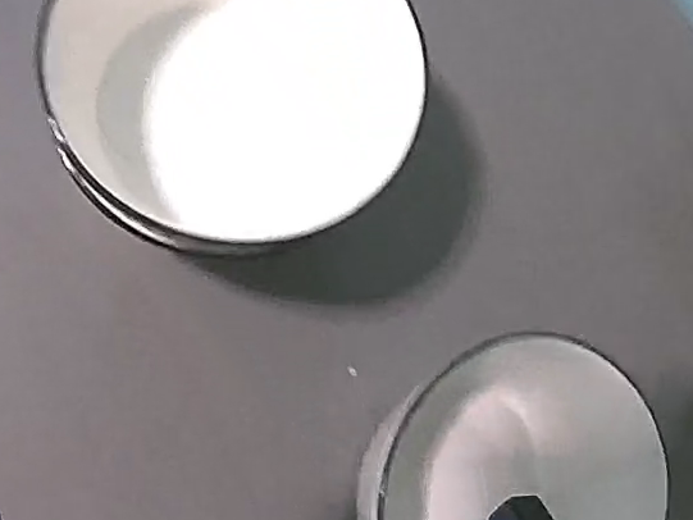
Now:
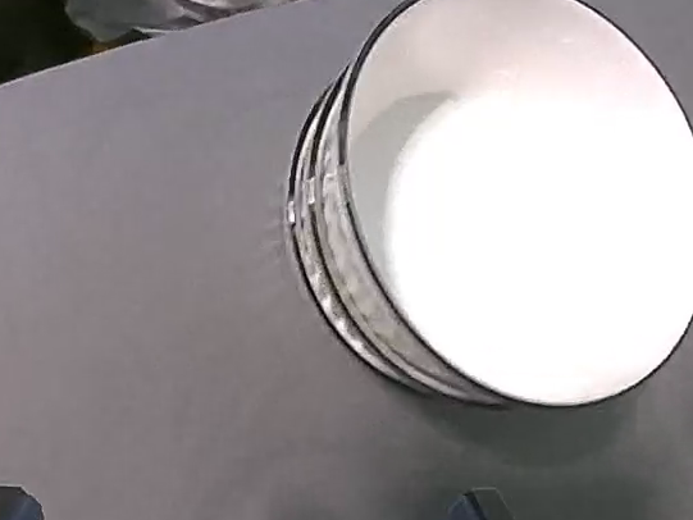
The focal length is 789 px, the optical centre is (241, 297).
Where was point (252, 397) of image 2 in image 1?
[103, 324]
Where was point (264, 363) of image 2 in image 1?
[107, 289]
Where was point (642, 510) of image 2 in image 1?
hidden
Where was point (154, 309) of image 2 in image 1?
out of view
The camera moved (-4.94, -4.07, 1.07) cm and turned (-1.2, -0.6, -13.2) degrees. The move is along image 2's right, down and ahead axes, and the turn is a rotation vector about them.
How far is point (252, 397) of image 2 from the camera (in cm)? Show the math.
Match in image 1: (103, 324)
Lens distortion: small
With the camera's turn undone = (103, 324) rotated by (1.2, 0.6, 13.2) degrees = (111, 276)
Parallax in x = 111 − 252 = -141 px
Pixels from centre = 111 − 241 = -130 px
Depth = (focal length × move right − pixels from centre × move ahead) ÷ parallax = (789 × (-4.94) − (-130) × 1.07) ÷ (-141) = (-3897.66 − (-139.1)) ÷ (-141) = -3758.56 ÷ (-141) = 26.7 cm
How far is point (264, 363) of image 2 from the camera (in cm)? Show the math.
Match in image 1: (107, 289)
Lens distortion: small
With the camera's turn undone = (107, 289) rotated by (1.2, 0.6, 13.2) degrees = (123, 243)
Parallax in x = 123 − 264 = -141 px
Pixels from centre = 123 − 241 = -118 px
Depth = (focal length × move right − pixels from centre × move ahead) ÷ parallax = (789 × (-4.94) − (-118) × 1.07) ÷ (-141) = (-3897.66 − (-126.26)) ÷ (-141) = -3771.4 ÷ (-141) = 26.7 cm
